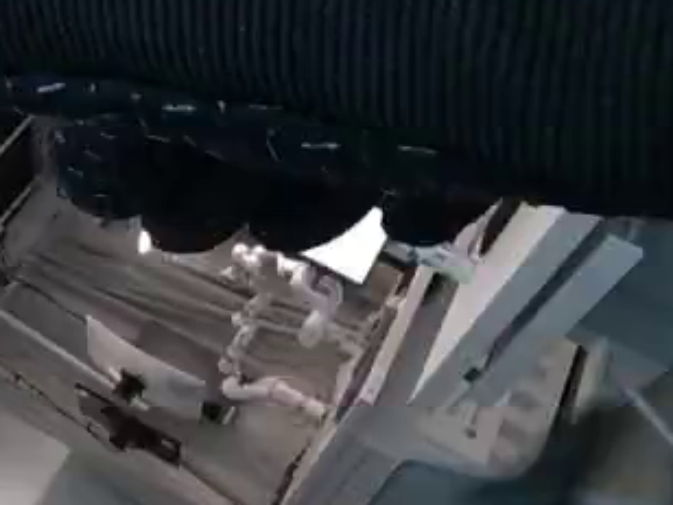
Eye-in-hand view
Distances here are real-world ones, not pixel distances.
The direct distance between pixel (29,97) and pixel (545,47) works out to 1.7 inches.
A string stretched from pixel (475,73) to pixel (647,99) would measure 0.5 inches.
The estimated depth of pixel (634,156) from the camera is 2.7 inches.
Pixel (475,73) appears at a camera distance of 2.7 inches.
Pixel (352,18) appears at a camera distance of 2.7 inches.
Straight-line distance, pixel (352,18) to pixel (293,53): 0.2 inches.
